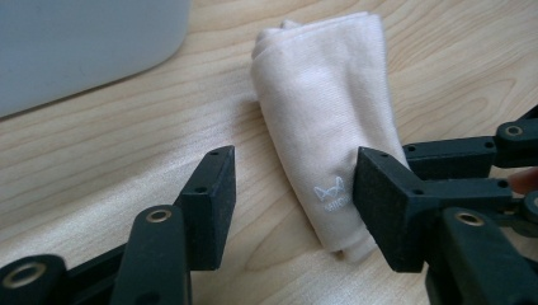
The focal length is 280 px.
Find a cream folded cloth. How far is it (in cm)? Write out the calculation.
Location: (330, 121)
Endpoints: (312, 23), (356, 262)
Size in pixels = √((356 - 312)² + (262 - 23)²) = 243 px
True size ≈ 9.6 cm
Depth = focal length × true size / size in pixels = 280 × 9.6 / 243 = 11.1 cm
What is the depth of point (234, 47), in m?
0.149
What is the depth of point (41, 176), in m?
0.097
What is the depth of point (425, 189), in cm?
6.7
